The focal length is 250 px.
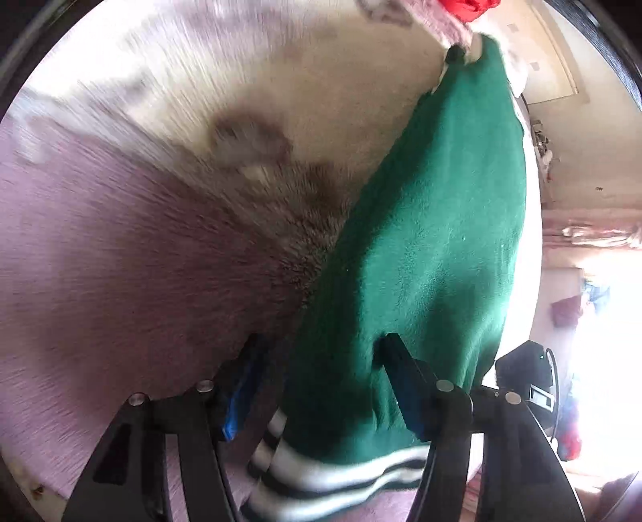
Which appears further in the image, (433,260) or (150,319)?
(433,260)

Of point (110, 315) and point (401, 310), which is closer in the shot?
point (110, 315)

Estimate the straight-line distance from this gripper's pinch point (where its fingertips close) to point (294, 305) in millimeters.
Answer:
24

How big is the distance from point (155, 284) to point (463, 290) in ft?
0.595

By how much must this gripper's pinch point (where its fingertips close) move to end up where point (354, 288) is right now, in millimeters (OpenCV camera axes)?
(15, -29, -21)

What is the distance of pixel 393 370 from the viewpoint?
10.2 centimetres

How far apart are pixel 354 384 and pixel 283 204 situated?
0.097 m

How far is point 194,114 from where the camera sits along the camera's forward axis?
94 millimetres

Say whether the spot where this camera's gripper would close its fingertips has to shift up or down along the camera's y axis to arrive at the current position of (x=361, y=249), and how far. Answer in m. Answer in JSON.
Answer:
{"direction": "up", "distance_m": 0.047}

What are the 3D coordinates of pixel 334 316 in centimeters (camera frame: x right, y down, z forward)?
(0.6, 1.8, 11.2)

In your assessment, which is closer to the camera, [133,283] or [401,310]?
[133,283]

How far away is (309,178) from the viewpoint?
131 mm

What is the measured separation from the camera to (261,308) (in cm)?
12.6

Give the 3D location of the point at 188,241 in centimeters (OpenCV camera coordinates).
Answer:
(-6.1, -1.6, 10.4)

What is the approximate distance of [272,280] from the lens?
0.419 feet

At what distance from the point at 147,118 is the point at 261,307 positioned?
0.388 ft

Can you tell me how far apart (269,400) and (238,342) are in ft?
0.140

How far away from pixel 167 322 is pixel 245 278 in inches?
1.79

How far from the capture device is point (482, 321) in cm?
15.5

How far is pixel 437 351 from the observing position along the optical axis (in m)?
0.144

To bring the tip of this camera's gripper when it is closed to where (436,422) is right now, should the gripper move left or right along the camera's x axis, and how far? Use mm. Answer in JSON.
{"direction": "right", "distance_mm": 38}

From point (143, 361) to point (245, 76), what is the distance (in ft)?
0.530

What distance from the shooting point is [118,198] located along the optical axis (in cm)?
8.3

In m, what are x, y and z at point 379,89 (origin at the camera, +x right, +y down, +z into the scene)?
(0.047, -0.148, 0.153)

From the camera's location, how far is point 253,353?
0.097 metres
